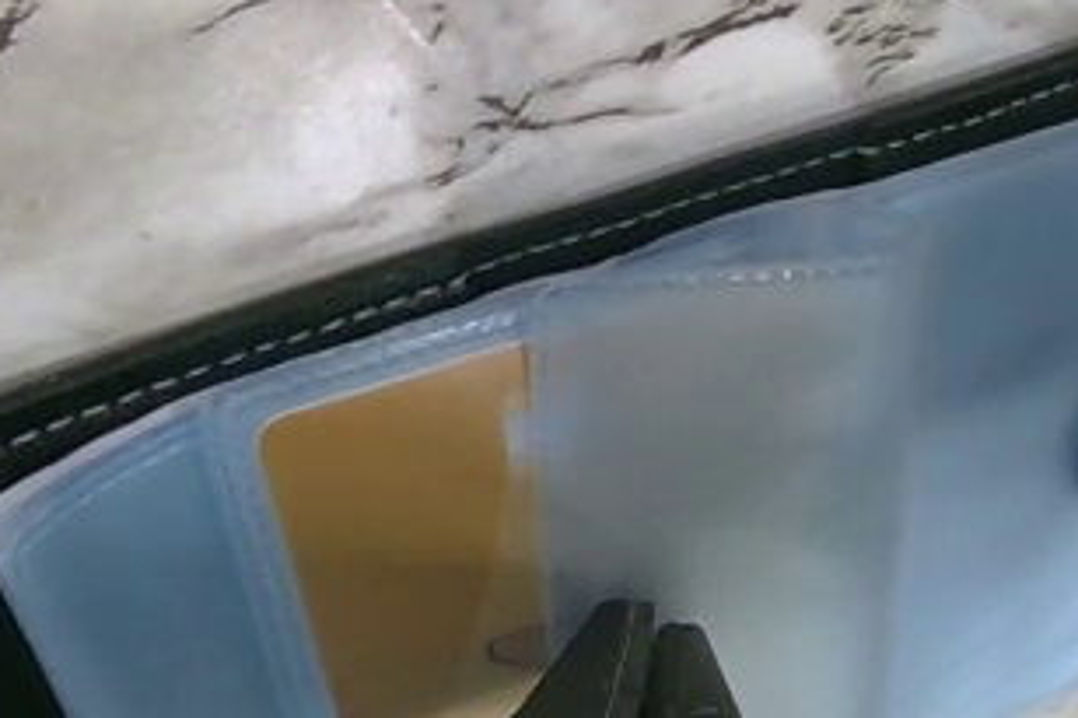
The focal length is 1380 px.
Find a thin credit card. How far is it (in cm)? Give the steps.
Pixel: (397, 485)
Opposite edges: (310, 617), (538, 549)
Span in the image = sqrt((538 - 310)^2 + (617 - 549)^2) = 238 px
Actual span ≈ 2.3 cm
Depth = focal length * actual span / span in the image = 1380 * 2.3 / 238 = 13.3 cm
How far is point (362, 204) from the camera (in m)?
0.121
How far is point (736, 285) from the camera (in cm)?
13.6
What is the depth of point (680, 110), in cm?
13.1
